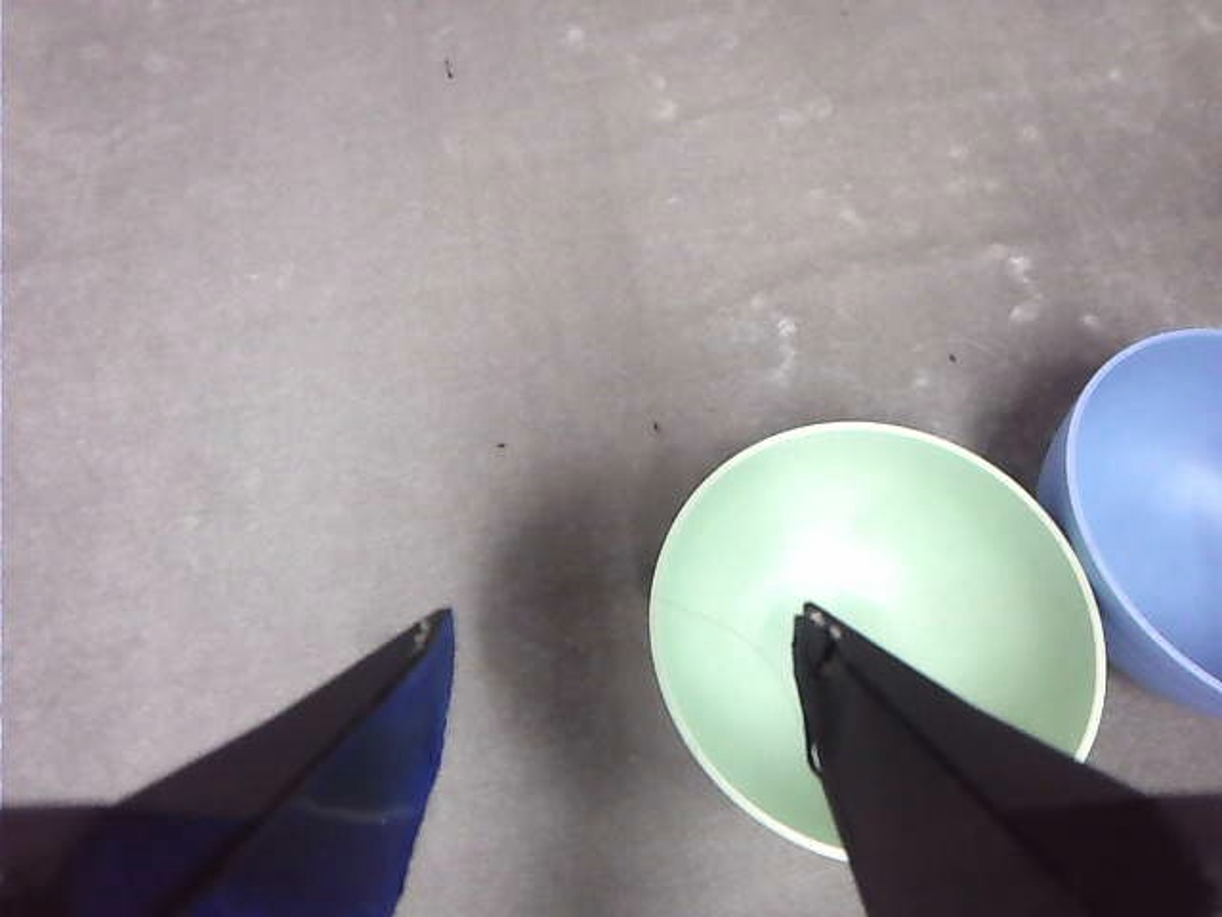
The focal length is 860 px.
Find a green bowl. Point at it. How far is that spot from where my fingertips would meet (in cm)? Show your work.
Where the fingertips would meet: at (625, 634), depth: about 13.3 cm
Green bowl: at (871, 591), depth: about 36.6 cm
Forward = object depth - fingertip depth = 36.6 - 13.3 = 23.3 cm
Right of the fingertips: about 10.4 cm
Down from the fingertips: about 2.9 cm
Straight-line distance = sqrt(forward^2 + right^2 + down^2) = sqrt(23.3^2 + 10.4^2 + 2.9^2) = 25.7 cm
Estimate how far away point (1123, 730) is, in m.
0.349
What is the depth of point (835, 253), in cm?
45.2
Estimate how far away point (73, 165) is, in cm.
50.1
